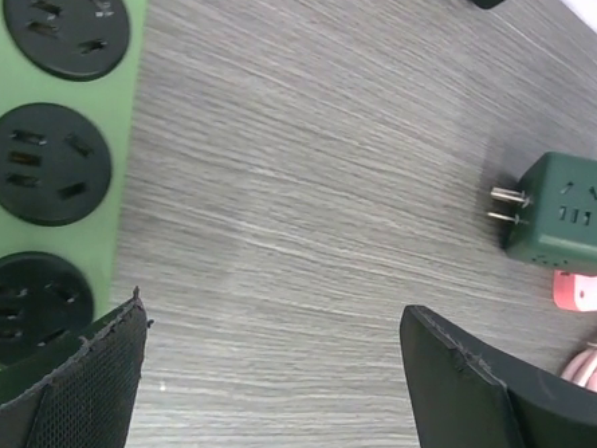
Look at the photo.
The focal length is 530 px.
direct distance pixel (415, 432)–pixel (54, 366) (cm): 24.5
depth to the strip near (61, 234) (cm): 15.9
additional distance pixel (415, 432) beyond pixel (248, 149) (cm): 6.3
